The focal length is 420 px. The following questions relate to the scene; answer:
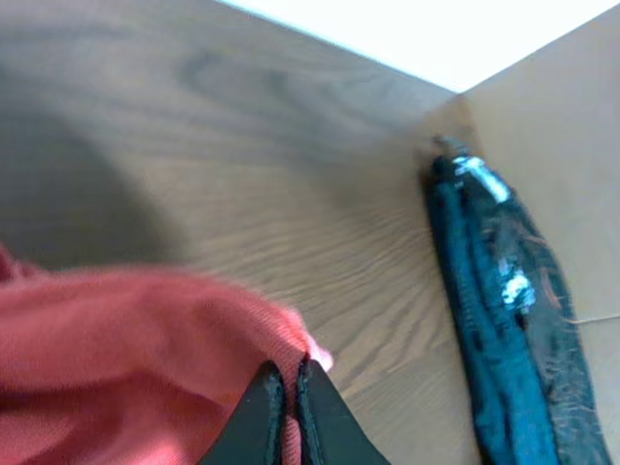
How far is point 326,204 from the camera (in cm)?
37.5

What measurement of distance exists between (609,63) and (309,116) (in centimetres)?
48.3

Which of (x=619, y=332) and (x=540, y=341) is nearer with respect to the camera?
(x=540, y=341)

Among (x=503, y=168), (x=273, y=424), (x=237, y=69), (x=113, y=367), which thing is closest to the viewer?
(x=273, y=424)

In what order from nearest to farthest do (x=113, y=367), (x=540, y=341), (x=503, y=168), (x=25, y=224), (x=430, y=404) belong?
(x=113, y=367) → (x=25, y=224) → (x=430, y=404) → (x=540, y=341) → (x=503, y=168)

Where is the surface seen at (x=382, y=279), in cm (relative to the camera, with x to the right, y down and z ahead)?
(6.8, 4.5, 40.0)

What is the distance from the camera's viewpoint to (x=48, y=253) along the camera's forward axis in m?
0.205

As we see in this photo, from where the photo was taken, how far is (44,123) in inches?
8.77

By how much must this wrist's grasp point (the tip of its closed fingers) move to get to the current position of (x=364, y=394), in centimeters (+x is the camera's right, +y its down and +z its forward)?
(4.8, 9.5, 24.0)

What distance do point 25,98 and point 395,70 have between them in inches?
18.35

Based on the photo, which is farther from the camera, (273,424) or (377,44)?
(377,44)

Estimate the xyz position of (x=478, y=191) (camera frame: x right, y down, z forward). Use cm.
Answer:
(19.7, -4.8, 50.0)

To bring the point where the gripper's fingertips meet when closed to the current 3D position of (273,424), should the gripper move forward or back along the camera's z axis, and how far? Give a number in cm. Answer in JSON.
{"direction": "back", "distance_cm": 2.7}

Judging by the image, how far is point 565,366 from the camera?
0.534 m

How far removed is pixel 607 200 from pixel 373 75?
38.4 centimetres

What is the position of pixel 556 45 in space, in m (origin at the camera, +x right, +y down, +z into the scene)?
(0.370, -0.281, 0.644)

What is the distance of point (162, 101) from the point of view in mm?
284

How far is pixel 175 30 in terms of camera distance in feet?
1.021

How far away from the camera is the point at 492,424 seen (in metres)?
0.424

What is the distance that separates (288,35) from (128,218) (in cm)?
27.1

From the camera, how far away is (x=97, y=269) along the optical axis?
0.220m

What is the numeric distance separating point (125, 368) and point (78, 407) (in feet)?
0.089

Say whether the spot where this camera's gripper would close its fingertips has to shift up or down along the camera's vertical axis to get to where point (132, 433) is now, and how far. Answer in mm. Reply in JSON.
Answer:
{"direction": "down", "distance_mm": 54}

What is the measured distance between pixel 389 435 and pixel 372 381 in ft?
0.144

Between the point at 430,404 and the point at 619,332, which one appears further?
the point at 619,332

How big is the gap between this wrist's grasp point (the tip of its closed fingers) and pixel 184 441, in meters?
0.116

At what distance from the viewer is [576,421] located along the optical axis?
525 mm
